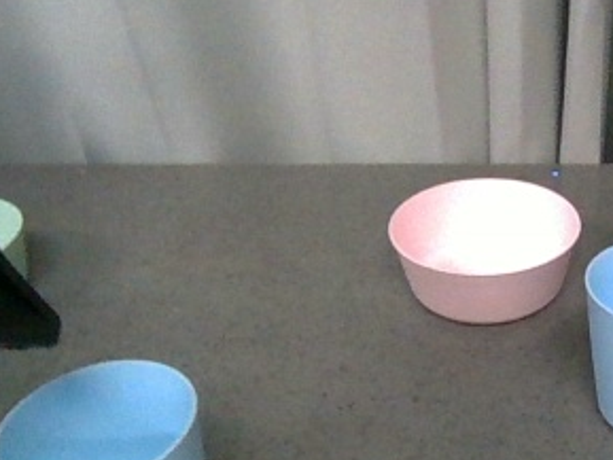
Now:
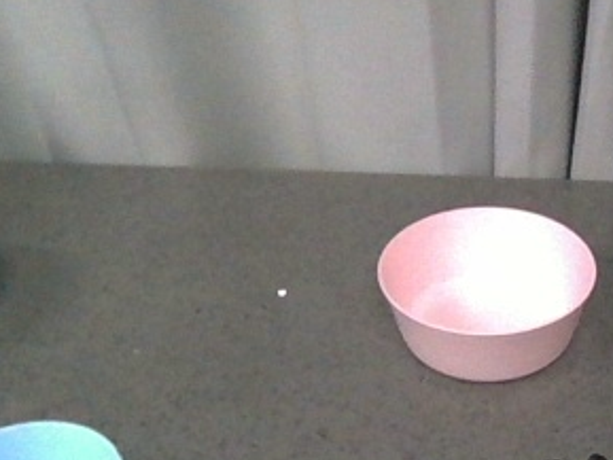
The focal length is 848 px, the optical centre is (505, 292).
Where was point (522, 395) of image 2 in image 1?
[519, 334]
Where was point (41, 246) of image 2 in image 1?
[84, 231]
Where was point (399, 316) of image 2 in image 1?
[409, 268]
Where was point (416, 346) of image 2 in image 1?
[424, 295]
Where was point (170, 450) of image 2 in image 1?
[211, 385]
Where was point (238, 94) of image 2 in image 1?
[257, 95]
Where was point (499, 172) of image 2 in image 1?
[495, 159]
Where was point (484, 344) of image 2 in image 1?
[485, 286]
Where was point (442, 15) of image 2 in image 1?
[440, 16]
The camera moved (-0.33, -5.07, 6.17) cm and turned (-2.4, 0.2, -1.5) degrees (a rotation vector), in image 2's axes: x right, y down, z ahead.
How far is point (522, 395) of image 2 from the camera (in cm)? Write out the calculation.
Same point in image 1: (519, 334)
Lens distortion: small
With the camera's turn undone = (519, 334) rotated by (2.4, -0.2, 1.5) degrees = (515, 299)
Shift in y = 299 − 395 = -96 px
Pixels from centre = 299 − 292 = 7 px
Depth = (focal length × move down − pixels from centre × move ahead) ÷ shift = (848 × (-5.07) − 7 × 6.17) ÷ (-96) = (-4299.36 − 43.19) ÷ (-96) = -4342.55 ÷ (-96) = 45.2 cm
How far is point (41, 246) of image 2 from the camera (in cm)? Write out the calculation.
Same point in image 1: (84, 231)
Lens distortion: small
With the camera's turn undone = (84, 231) rotated by (2.4, -0.2, 1.5) degrees = (81, 184)
Shift in y = 184 − 246 = -62 px
Pixels from centre = 184 − 292 = -108 px
Depth = (focal length × move down − pixels from centre × move ahead) ÷ shift = (848 × (-5.07) − (-108) × 6.17) ÷ (-62) = (-4299.36 − (-666.36)) ÷ (-62) = -3633 ÷ (-62) = 58.6 cm
